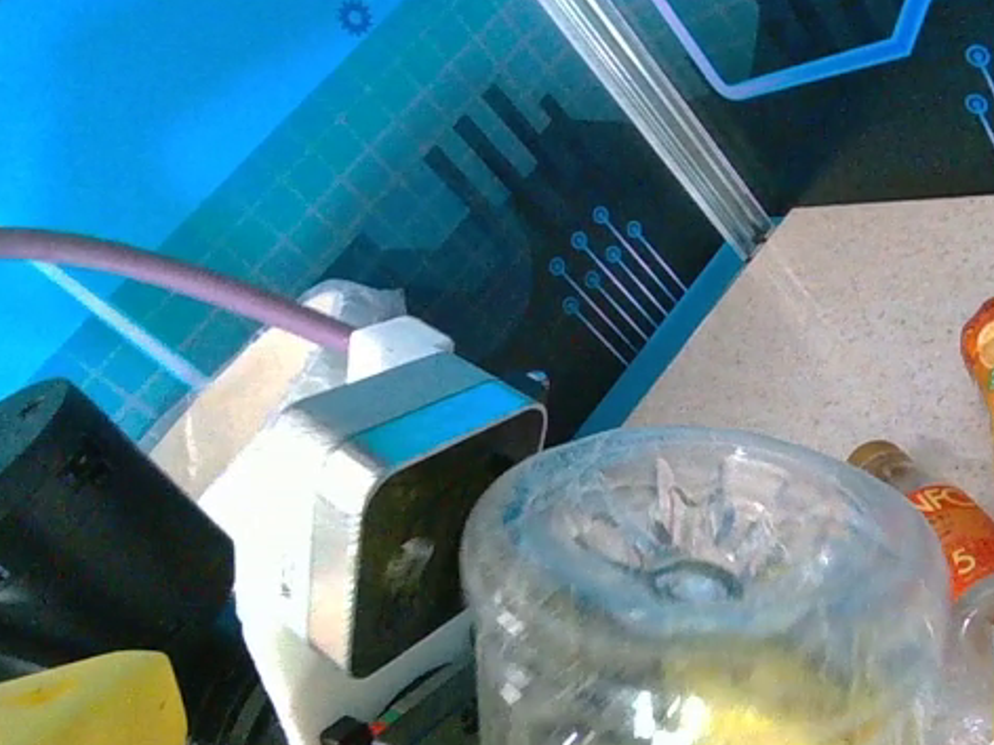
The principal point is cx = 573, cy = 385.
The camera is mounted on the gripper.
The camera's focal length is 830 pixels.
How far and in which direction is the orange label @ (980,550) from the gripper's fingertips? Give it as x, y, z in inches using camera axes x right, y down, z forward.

(7.8, 1.8, 12.1)

